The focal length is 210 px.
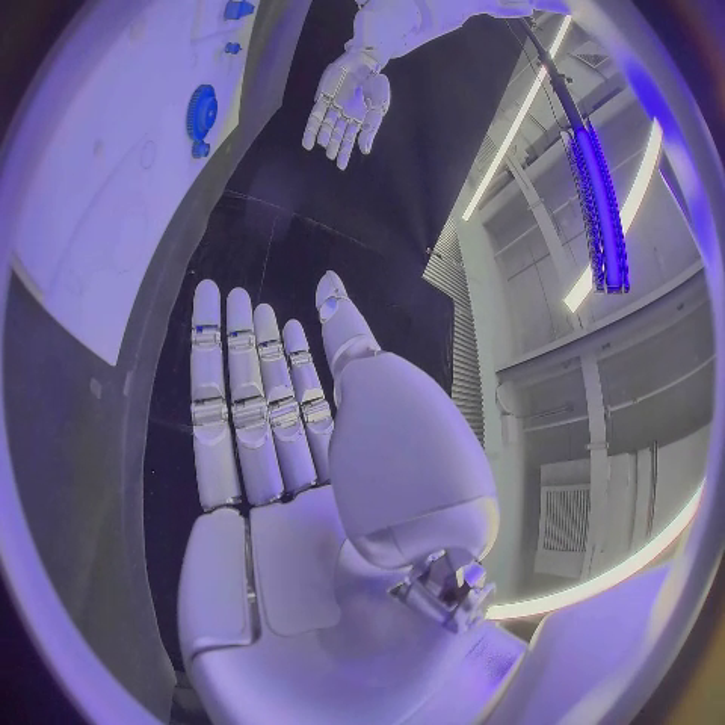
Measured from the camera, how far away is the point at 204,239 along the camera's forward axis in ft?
1.919
